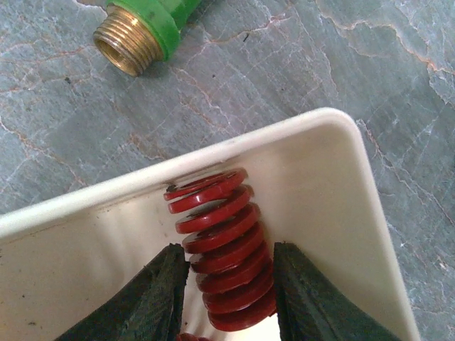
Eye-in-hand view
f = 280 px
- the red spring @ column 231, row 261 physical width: 2.5 centimeters
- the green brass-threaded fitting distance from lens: 9.4 centimeters
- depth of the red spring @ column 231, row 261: 8.6 centimeters
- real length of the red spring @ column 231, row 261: 4.9 centimeters
